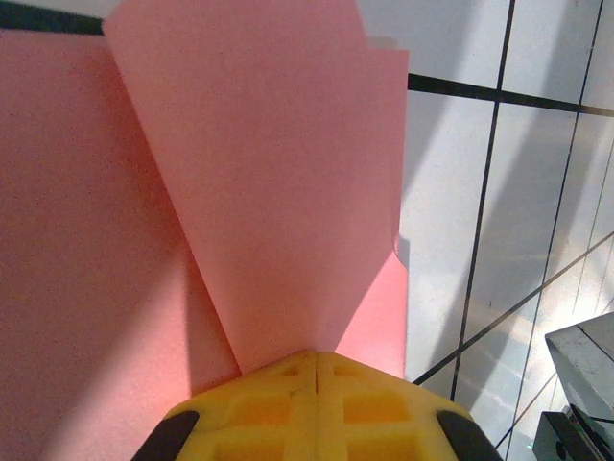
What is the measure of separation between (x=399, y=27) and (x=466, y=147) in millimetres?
50

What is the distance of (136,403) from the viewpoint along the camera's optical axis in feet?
0.215

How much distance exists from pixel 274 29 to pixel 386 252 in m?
0.063

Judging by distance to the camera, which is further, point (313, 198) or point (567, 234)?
point (567, 234)

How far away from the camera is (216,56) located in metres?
0.061

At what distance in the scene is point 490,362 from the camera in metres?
0.188

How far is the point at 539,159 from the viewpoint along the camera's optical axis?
171 millimetres

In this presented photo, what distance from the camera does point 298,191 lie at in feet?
0.260

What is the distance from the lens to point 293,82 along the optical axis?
0.237 feet

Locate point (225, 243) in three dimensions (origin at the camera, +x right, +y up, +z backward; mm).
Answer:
(-15, -2, -70)

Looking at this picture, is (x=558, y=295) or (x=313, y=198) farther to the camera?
(x=558, y=295)

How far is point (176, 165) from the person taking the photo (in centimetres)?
6.1

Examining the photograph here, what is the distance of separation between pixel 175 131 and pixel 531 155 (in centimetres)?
15.8

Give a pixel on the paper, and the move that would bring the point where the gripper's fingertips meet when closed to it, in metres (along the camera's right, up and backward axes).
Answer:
[278,192], offset (-0.007, 0.042, 0.018)

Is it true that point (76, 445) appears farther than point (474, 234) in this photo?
No

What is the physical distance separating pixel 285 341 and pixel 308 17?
0.067 m

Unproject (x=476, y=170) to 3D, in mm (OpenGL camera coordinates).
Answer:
(59, 22, -131)

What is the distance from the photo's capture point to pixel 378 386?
0.239ft
